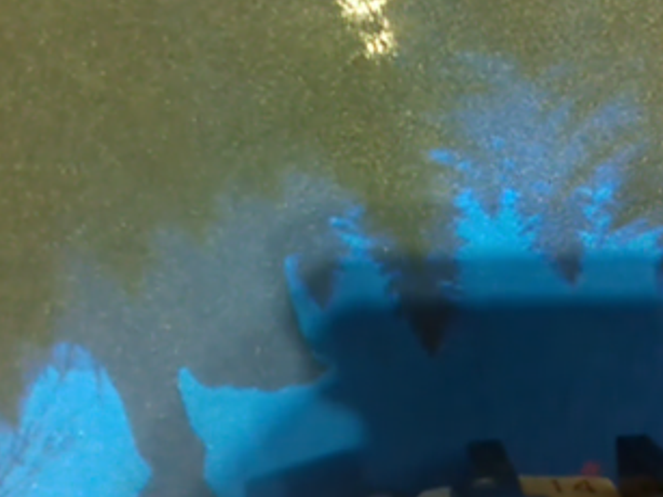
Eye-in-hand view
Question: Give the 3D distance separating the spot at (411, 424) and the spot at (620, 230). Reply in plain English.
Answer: Looks like 0.073 m.

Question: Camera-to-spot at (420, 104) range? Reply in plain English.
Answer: 0.242 m, roughly.

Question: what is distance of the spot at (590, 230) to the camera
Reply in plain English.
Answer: 0.245 m, roughly.

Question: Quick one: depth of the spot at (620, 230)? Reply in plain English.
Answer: Looks like 0.245 m.

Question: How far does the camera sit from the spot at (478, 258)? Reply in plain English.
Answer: Roughly 0.246 m from the viewpoint.

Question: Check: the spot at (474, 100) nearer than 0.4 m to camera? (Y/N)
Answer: Y

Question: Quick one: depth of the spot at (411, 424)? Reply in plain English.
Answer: Roughly 0.250 m.

